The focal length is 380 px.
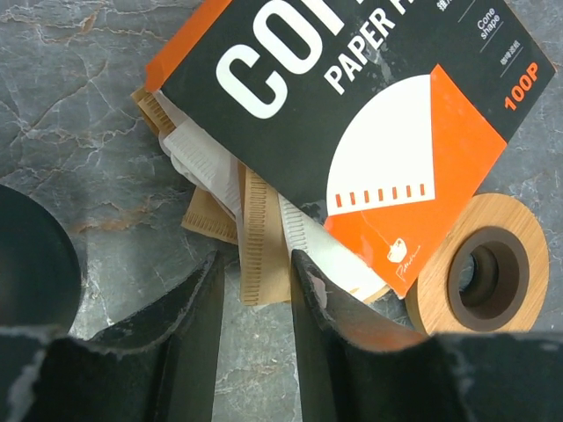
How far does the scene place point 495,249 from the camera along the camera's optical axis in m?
0.232

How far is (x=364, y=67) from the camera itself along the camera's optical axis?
14.9cm

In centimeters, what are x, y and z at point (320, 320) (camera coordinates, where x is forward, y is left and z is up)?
(8.3, -0.8, -2.4)

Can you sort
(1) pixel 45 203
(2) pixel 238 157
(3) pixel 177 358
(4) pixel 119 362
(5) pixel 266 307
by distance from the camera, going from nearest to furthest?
1. (4) pixel 119 362
2. (3) pixel 177 358
3. (2) pixel 238 157
4. (1) pixel 45 203
5. (5) pixel 266 307

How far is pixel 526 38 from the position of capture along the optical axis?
6.94 inches

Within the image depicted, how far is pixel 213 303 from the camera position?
0.113 m

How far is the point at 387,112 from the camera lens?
15.5 cm

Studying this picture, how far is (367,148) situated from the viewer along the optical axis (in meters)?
0.154

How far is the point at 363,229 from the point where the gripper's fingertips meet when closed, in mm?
46

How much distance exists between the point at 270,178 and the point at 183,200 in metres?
0.061

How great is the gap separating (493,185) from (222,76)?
0.202m

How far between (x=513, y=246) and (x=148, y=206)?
205 millimetres

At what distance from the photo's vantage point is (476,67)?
16.8 centimetres

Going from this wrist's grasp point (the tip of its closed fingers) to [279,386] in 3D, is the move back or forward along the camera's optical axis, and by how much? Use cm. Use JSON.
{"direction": "forward", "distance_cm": 5.8}

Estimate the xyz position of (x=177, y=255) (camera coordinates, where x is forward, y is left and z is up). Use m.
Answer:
(0.182, 0.051, -0.022)

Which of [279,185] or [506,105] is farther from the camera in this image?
[506,105]

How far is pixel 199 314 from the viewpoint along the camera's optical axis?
0.289 ft

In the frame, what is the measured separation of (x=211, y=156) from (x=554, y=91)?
0.251 m

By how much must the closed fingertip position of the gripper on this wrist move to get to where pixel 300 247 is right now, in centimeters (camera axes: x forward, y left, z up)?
(0.4, -1.7, 0.4)

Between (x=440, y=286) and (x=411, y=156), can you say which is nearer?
(x=411, y=156)

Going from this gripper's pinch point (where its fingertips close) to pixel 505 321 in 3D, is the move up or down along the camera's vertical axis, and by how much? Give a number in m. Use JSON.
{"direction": "down", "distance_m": 0.046}

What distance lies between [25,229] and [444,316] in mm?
211

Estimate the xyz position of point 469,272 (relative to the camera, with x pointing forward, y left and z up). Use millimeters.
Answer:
(250, -120, -40)

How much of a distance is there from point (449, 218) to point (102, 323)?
16.5cm

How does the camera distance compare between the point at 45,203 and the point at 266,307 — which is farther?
the point at 266,307

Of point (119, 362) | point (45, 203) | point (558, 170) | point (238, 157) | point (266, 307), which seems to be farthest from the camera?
point (558, 170)

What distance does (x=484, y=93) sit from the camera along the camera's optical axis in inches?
6.74
